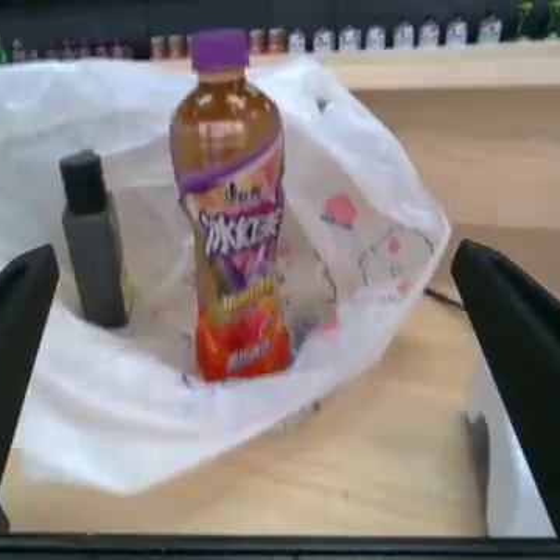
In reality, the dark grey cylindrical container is 0.034 m wide.
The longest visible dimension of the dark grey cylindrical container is 0.123 m.
